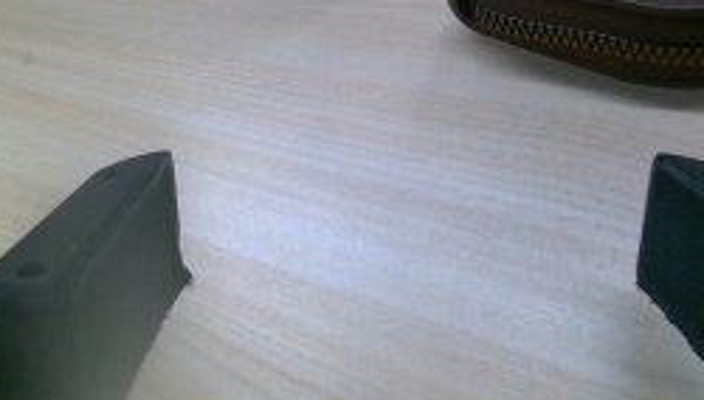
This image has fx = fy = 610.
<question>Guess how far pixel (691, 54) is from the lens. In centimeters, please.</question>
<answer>12.8 cm.</answer>
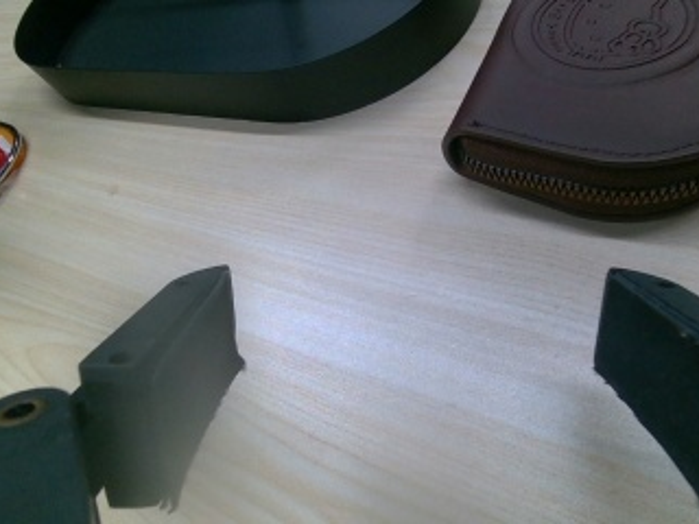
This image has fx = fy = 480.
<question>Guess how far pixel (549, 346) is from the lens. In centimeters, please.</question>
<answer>13.3 cm.</answer>
